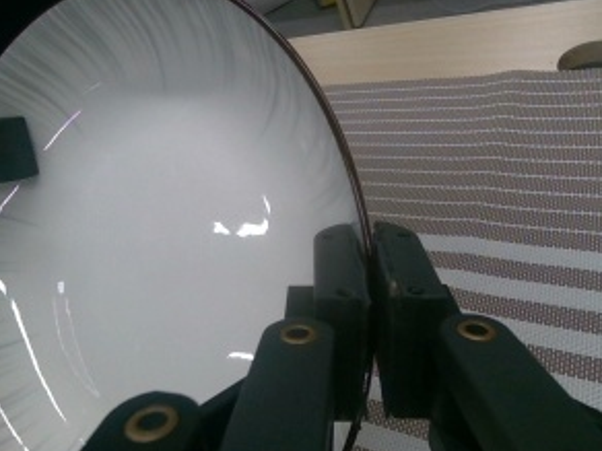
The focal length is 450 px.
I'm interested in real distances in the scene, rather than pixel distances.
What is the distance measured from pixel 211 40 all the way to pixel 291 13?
7.912ft

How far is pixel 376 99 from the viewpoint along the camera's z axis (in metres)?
0.374

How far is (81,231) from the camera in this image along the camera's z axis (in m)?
0.188

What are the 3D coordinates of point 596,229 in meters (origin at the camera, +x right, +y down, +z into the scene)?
(0.160, 0.002, 0.233)

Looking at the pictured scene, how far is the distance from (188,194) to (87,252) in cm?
5.3

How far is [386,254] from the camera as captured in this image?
0.090m

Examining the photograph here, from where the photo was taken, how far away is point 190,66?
0.518 feet

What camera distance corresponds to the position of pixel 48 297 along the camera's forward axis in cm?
19.1

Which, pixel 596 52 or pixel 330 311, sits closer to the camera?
pixel 330 311

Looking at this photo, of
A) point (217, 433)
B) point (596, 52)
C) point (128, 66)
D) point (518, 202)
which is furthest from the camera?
point (596, 52)

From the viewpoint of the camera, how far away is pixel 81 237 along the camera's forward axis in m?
0.188

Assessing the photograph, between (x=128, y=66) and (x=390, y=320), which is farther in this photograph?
(x=128, y=66)

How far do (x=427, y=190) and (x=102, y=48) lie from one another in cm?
20.6

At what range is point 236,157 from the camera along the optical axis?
0.162 m

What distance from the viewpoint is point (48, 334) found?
0.188 meters

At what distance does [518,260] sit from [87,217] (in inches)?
8.38

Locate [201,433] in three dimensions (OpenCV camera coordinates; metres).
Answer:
(-0.012, 0.026, 0.056)

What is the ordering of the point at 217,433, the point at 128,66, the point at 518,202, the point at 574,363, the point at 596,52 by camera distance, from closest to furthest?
the point at 217,433 → the point at 128,66 → the point at 574,363 → the point at 518,202 → the point at 596,52

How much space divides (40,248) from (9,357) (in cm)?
4.5

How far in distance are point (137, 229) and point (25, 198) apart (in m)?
0.050

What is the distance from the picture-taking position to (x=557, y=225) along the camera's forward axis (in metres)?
0.243

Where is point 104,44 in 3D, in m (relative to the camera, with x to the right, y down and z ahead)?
(-0.071, -0.065, 0.164)

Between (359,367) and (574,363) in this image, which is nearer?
(359,367)
